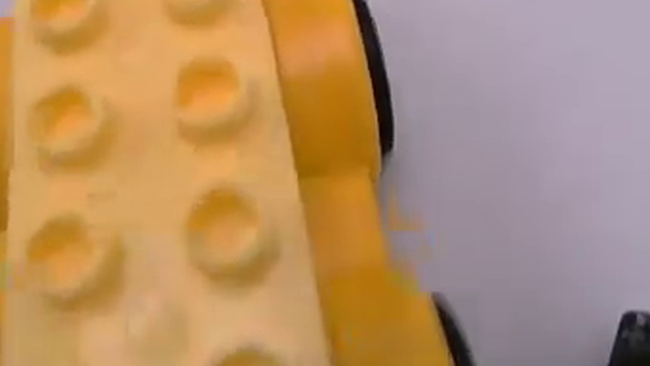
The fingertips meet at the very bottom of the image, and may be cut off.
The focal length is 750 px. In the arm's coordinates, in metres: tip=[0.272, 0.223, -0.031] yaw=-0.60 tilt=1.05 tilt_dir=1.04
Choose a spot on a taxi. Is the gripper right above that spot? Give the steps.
Taxi: pixel (170, 248)
Spot straight below the gripper: (244, 361)
Gap right in the image ≈ -0.004 m
Gap up in the image ≈ 0.004 m
Image right, in the arm's axes = (cos(yaw), sin(yaw)) = (cos(-0.60), sin(-0.60)) = (0.825, -0.565)
Image up, in the arm's axes = (-sin(yaw), cos(yaw)) = (0.565, 0.825)
Move = gap right × image right + gap up × image up = -0.004 × (0.825, -0.565) + 0.004 × (0.565, 0.825) = (-0.001, 0.006) m
New position = tip + move = (0.272, 0.223) + (-0.001, 0.006) = (0.271, 0.229) m
Distance to move = √((-0.001)² + 0.006²) = 0.006 m
Lined up (within 0.02 m)? 0.006 < 0.02, so yes
